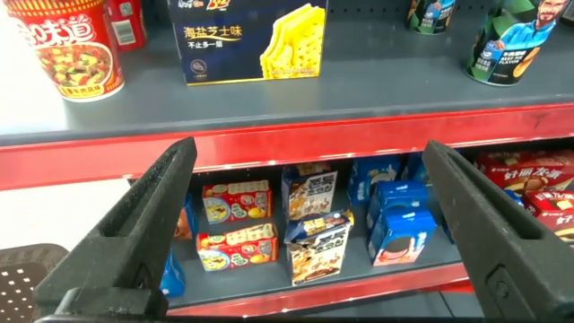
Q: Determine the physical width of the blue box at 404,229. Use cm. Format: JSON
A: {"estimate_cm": 11.7}
